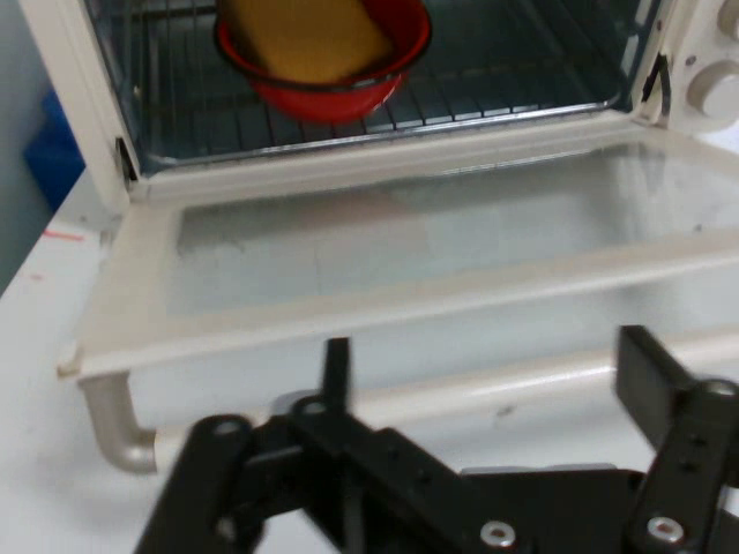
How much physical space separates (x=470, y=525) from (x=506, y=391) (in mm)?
226

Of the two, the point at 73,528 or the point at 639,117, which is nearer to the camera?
the point at 73,528

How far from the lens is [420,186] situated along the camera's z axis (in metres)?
0.493

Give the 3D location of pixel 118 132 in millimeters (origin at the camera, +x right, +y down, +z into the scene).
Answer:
(-170, -97, 475)

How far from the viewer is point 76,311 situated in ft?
1.577

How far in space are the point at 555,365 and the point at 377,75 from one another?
255 mm

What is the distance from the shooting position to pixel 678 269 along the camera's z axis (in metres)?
0.333

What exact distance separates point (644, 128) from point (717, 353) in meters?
0.261

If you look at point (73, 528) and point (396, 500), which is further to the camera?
point (73, 528)

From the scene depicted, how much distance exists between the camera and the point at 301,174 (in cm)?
50.9

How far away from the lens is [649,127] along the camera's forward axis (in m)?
0.541

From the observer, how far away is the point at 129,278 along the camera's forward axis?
362mm

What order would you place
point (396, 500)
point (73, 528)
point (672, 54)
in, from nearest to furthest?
point (396, 500) < point (73, 528) < point (672, 54)

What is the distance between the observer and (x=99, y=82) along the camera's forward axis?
0.444 meters

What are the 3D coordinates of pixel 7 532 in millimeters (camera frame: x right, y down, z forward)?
(-194, 138, 377)

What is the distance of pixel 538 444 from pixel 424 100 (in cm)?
30.3

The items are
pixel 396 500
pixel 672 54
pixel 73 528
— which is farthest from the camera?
pixel 672 54

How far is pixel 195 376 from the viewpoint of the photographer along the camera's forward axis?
0.441m

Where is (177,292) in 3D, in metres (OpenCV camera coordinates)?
(-0.097, 0.008, 0.354)

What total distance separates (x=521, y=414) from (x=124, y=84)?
0.347m

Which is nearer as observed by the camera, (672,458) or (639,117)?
(672,458)

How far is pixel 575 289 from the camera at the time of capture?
0.318 meters

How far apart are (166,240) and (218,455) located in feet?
1.036
